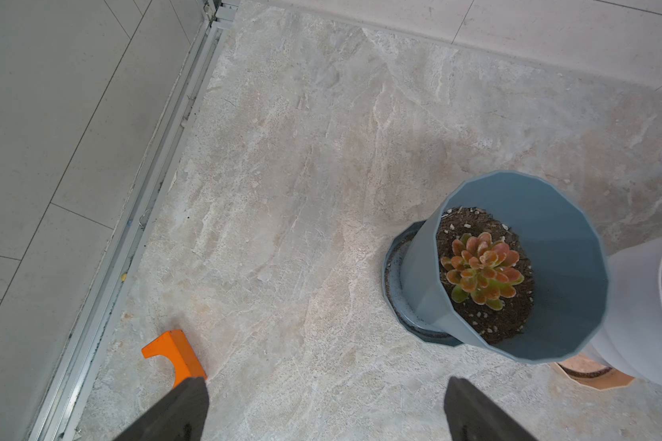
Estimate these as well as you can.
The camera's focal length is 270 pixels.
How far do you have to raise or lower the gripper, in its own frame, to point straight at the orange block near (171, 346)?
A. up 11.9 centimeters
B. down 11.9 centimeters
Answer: B. down 11.9 centimeters
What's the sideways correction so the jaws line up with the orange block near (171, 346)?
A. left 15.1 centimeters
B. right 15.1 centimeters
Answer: A. left 15.1 centimeters
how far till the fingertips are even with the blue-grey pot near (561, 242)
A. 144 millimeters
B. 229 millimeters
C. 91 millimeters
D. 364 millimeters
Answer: A. 144 millimeters
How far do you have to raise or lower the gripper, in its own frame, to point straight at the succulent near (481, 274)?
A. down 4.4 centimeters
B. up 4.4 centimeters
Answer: A. down 4.4 centimeters
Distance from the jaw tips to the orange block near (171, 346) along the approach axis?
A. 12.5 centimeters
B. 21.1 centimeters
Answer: A. 12.5 centimeters
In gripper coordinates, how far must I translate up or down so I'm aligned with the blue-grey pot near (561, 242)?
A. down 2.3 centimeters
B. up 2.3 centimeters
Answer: A. down 2.3 centimeters
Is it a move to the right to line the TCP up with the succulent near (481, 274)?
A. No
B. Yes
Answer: B. Yes
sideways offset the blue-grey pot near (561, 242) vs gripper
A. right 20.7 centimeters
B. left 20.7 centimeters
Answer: A. right 20.7 centimeters
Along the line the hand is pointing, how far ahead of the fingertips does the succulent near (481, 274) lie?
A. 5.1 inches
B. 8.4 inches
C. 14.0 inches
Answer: A. 5.1 inches
